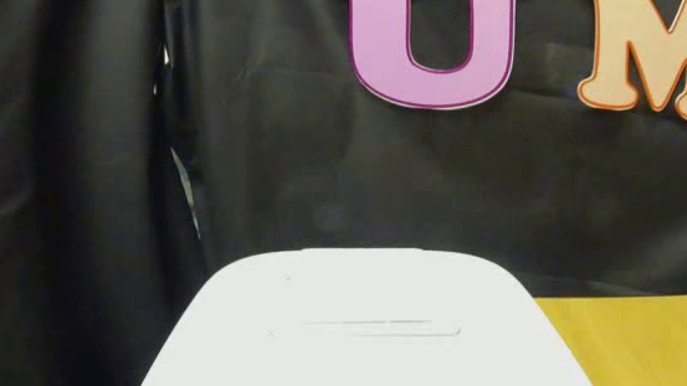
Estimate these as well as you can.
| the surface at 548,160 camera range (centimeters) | 42 |
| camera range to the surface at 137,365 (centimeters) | 49 |
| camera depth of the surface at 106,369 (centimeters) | 44 |
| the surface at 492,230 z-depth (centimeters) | 46 |
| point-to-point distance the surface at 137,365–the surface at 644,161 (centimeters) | 78 |
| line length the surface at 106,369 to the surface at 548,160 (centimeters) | 67 |
